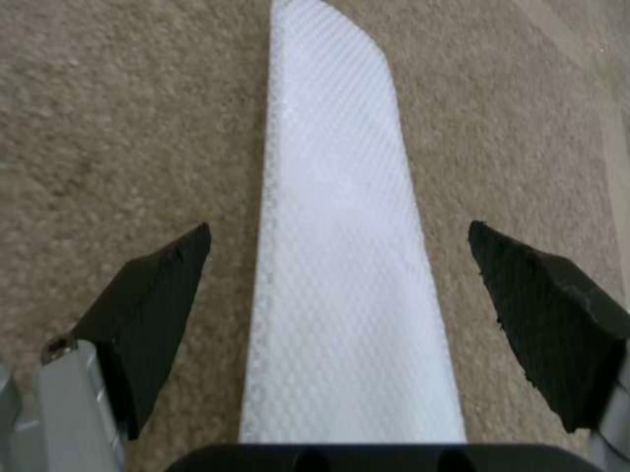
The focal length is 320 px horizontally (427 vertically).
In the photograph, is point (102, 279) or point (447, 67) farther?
point (447, 67)

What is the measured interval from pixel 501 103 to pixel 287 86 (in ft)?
0.610

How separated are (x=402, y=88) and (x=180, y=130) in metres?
0.141

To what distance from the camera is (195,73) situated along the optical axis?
15.3 centimetres

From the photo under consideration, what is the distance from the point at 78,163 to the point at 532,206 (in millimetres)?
269

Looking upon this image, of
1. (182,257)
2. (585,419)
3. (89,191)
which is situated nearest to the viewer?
(585,419)

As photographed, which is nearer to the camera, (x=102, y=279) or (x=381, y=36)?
(x=102, y=279)

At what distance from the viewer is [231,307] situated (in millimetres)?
131

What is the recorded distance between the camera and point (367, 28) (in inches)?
8.42

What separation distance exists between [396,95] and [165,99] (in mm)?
137

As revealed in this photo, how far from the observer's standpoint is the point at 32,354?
0.103 metres

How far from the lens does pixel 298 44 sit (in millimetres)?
168

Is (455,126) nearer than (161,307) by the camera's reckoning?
No

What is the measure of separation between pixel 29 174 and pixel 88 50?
4.7 centimetres

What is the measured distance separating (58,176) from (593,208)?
0.354 metres

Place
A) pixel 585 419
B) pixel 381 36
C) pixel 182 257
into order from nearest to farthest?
pixel 585 419, pixel 182 257, pixel 381 36

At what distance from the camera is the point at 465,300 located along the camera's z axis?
180 mm

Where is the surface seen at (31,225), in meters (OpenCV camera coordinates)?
(-0.100, -0.002, 0.111)

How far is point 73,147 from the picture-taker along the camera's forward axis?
0.122m

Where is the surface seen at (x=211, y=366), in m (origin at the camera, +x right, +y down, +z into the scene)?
(-0.040, 0.038, 0.122)

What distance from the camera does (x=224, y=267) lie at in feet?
0.440

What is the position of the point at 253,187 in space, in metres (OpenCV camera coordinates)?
(-0.030, -0.017, 0.151)

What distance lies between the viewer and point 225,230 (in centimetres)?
13.9
